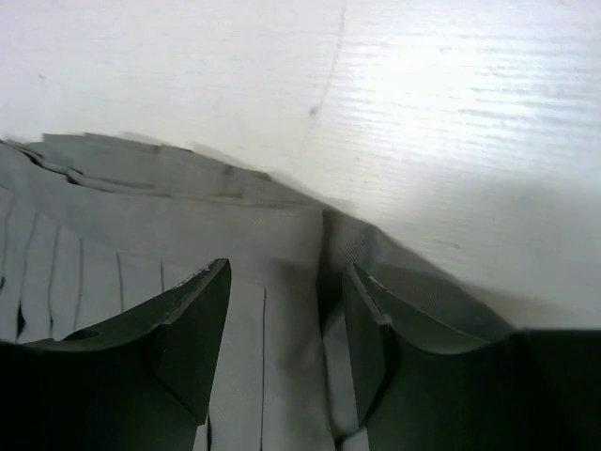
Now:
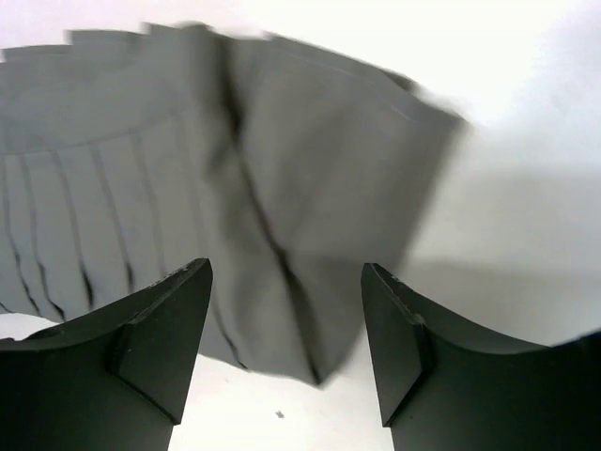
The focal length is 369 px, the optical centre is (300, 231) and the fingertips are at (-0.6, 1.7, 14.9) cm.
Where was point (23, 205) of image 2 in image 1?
[72, 282]
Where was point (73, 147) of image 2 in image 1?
[139, 258]
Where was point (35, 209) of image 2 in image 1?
[82, 289]
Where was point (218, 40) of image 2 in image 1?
[325, 212]
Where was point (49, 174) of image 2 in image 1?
[107, 269]
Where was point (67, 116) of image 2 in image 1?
[139, 224]
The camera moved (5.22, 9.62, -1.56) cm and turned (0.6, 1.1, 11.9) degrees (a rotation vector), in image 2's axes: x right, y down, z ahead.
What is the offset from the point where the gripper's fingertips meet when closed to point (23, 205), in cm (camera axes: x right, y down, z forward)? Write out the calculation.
Same point in image 1: (72, 282)
Lens distortion: small
With the camera's turn undone = (72, 282) rotated by (-0.6, -1.1, -11.9) degrees = (78, 334)
Parallax in y = 334 - 205 = 129 px
Pixels from centre = 334 - 231 = 103 px
Depth = (focal length · move down - pixels from centre · move ahead) / parallax = (369 · 9.62 - 103 · (-1.56)) / 129 = (3549.78 - (-160.68)) / 129 = 3710.46 / 129 = 28.8 cm
Right of the camera ≈ -21.9 cm
Down from the camera ≈ -2.1 cm
From the fingertips = (right, down, depth) - fingertips = (-21.9, -2.1, 28.8) - (-0.6, 1.7, 14.9) = (-21.3, -3.8, 13.9) cm
Between the fingers? no
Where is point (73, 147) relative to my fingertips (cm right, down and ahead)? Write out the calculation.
Same point in image 1: (139, 258)
Lens distortion: small
With the camera's turn undone = (139, 258) rotated by (-0.6, -1.1, -11.9) degrees = (140, 296)
Parallax in y = 296 - 147 = 149 px
Pixels from centre = 296 - 231 = 65 px
Depth = (focal length · move down - pixels from centre · move ahead) / parallax = (369 · 9.62 - 65 · (-1.56)) / 149 = (3549.78 - (-101.4)) / 149 = 3651.18 / 149 = 24.5 cm
Right of the camera ≈ -15.3 cm
Down from the camera ≈ -5.6 cm
From the fingertips = (right, down, depth) - fingertips = (-15.3, -5.6, 24.5) - (-0.6, 1.7, 14.9) = (-14.7, -7.3, 9.6) cm
Between the fingers? no
